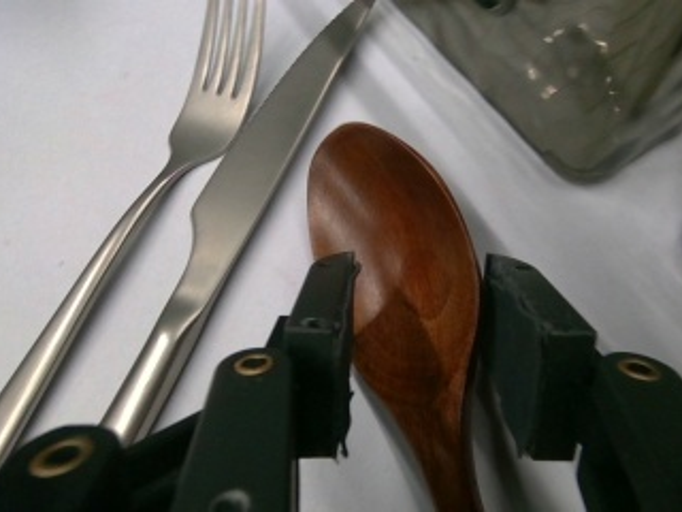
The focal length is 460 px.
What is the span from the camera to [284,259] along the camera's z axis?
126 millimetres

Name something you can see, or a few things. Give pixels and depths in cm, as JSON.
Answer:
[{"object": "fork", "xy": [186, 118], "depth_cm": 15.3}, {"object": "brown wooden spoon", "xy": [401, 214], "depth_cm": 9.2}]

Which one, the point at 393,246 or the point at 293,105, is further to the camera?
the point at 293,105

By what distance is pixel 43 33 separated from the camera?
191mm

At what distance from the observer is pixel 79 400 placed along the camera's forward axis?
0.400 feet

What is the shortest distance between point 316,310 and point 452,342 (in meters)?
0.025

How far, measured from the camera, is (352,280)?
0.086 metres

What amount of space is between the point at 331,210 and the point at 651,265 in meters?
0.078

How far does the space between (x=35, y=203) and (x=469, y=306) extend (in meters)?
0.142

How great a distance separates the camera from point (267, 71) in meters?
0.156

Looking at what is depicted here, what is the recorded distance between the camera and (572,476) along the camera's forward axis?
3.61 inches

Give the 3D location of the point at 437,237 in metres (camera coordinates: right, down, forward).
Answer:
(0.019, -0.003, 0.088)

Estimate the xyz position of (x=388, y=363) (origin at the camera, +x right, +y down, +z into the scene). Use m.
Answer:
(0.009, 0.020, 0.085)

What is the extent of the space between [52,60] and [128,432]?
14.7cm

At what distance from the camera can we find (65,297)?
13.6 cm

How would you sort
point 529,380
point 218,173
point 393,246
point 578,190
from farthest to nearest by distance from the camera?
1. point 218,173
2. point 578,190
3. point 393,246
4. point 529,380

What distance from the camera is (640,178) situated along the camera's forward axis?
0.115m

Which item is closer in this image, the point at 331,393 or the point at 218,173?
the point at 331,393
